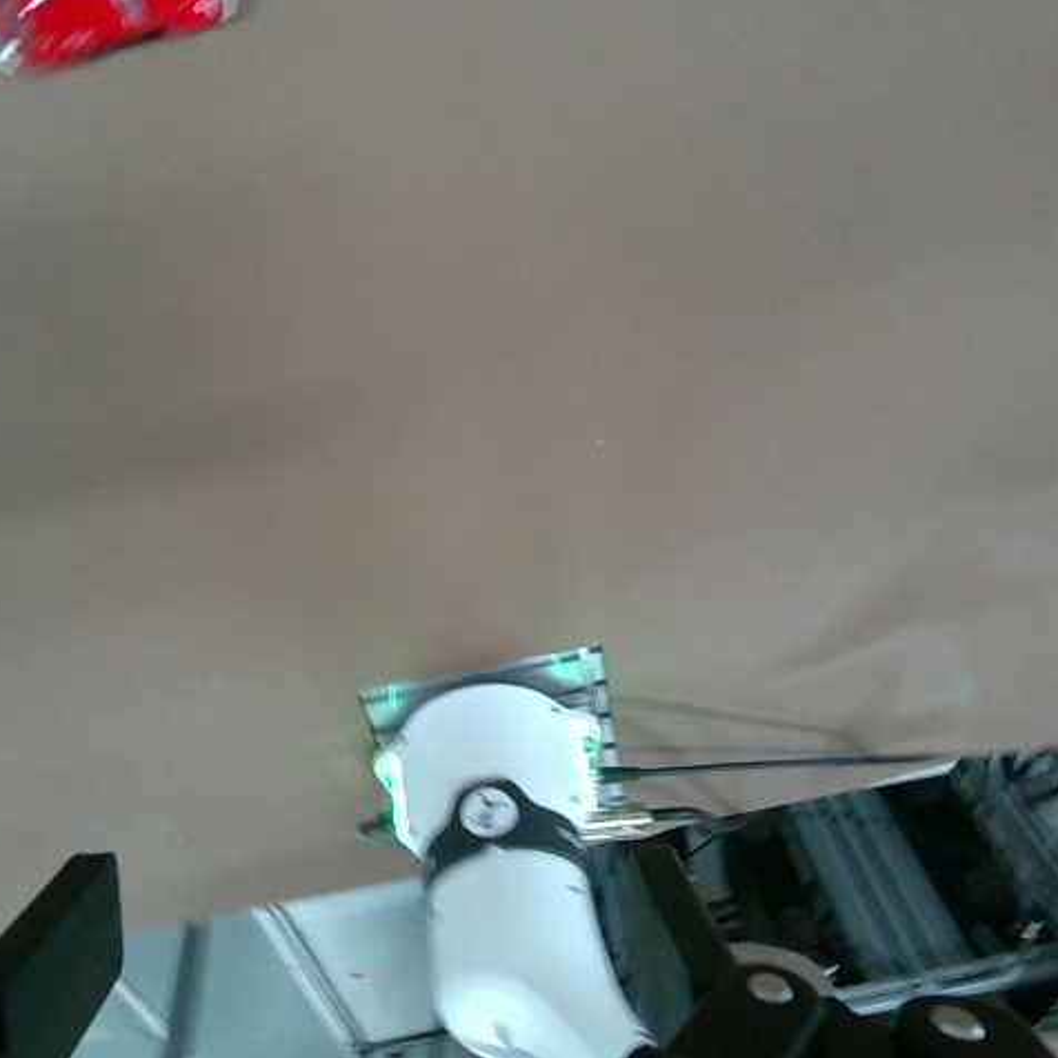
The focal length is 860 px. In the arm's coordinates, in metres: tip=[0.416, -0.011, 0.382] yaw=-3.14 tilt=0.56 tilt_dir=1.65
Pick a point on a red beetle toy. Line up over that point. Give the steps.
Red beetle toy: pixel (23, 30)
Spot straight below the gripper: (375, 231)
Offset right in the picture ≈ -0.162 m
Offset up in the picture ≈ 0.101 m
Picture right, in the arm's axes = (cos(yaw), sin(yaw)) = (cos(-3.14), sin(-3.14)) = (-1.000, -0.002)
Picture up, in the arm's axes = (-sin(yaw), cos(yaw)) = (0.002, -1.000)
Move = offset right · picture right + offset up · picture up = -0.162 · (-1.000, -0.002) + 0.101 · (0.002, -1.000) = (0.162, -0.101) m
Target = tip + move = (0.416, -0.011) + (0.162, -0.101) = (0.578, -0.112) m
Distance to move = √(0.162² + (-0.101)²) = 0.191 m
Lined up already (within 0.02 m)? 0.191 ≥ 0.02, so no
